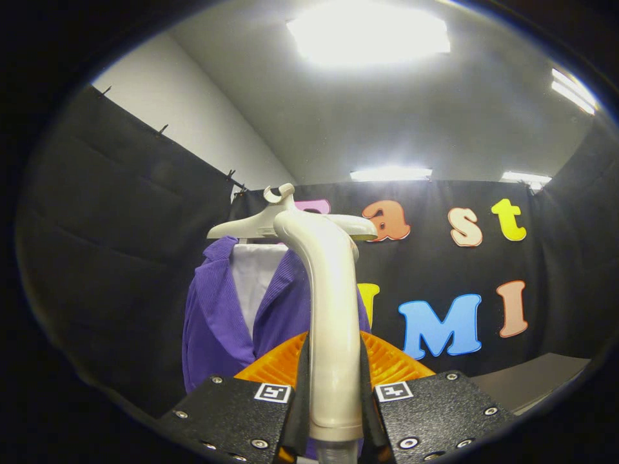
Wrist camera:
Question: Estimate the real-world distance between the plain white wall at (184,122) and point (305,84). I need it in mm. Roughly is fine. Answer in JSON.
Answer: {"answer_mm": 1239}

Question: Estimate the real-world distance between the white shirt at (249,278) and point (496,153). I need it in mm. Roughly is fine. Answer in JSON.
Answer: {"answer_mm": 3273}

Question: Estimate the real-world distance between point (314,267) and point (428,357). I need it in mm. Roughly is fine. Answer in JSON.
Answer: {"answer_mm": 804}

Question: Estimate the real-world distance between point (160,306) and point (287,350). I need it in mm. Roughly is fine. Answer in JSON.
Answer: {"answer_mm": 904}

